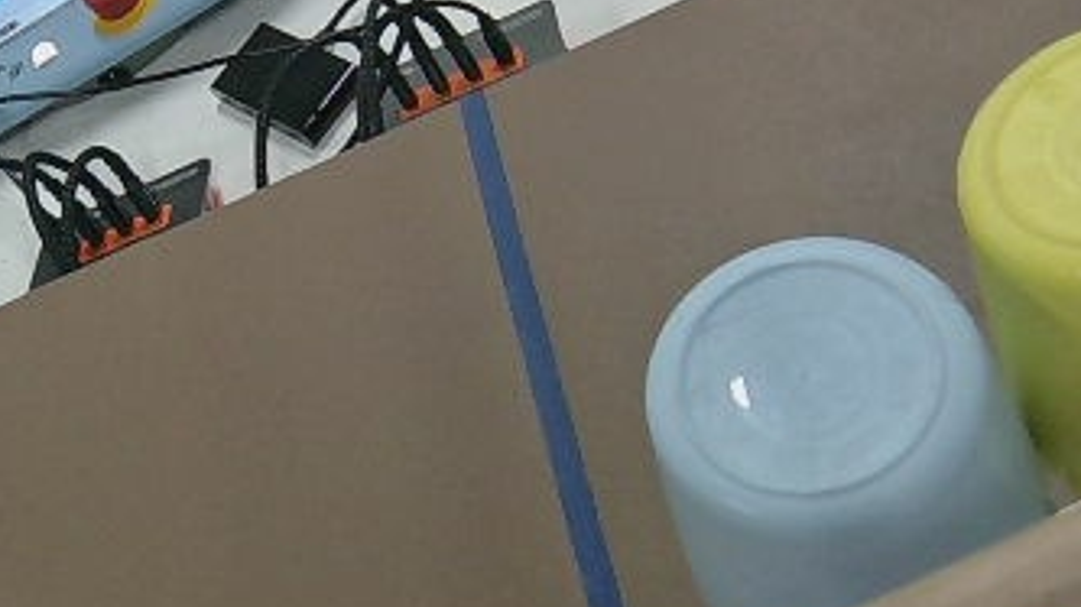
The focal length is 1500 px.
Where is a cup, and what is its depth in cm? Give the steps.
Pixel: (842, 449)
Edge pixels: (665, 493), (983, 344)
Apparent span = √((983 − 665)² + (493 − 344)²) = 351 px
True span ≈ 5.8 cm
Depth = focal length × true span / apparent span = 1500 × 5.8 / 351 = 24.8 cm
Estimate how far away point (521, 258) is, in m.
0.492
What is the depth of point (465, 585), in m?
0.447
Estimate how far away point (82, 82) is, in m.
0.753
